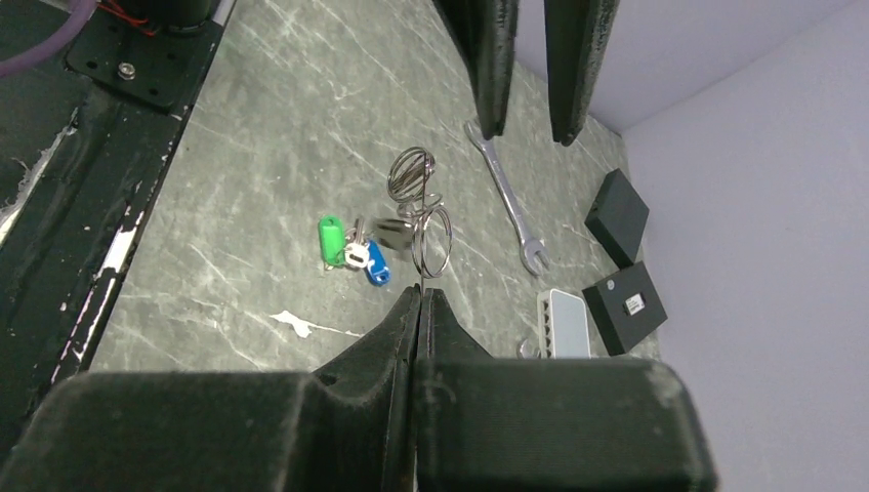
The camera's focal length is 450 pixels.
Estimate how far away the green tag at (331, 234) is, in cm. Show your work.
True size ≈ 4.9 cm
Edges: (329, 216), (335, 267)
Size in the image = √((335 − 329)² + (267 − 216)²) = 51 px
Depth = focal length × true size / size in the image = 450 × 4.9 / 51 = 43.2 cm
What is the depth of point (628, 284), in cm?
66.2
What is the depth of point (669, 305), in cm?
71.9
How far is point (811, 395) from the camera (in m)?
0.542
